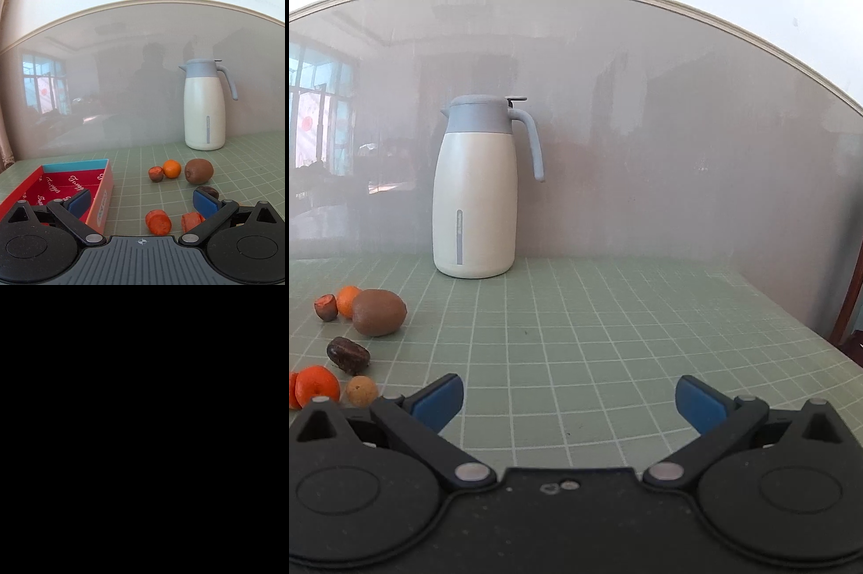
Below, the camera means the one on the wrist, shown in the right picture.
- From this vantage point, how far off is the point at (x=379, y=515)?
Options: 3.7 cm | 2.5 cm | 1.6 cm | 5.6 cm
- 3.7 cm
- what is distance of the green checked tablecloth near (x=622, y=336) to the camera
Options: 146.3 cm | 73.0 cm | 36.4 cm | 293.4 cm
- 36.4 cm
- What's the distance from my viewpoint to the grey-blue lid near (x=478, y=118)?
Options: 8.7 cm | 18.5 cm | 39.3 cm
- 39.3 cm
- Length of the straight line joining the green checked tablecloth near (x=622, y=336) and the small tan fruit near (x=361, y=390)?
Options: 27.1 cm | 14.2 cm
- 27.1 cm
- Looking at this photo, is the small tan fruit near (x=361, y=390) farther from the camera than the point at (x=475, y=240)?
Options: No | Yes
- No
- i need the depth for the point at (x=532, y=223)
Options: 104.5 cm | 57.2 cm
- 57.2 cm
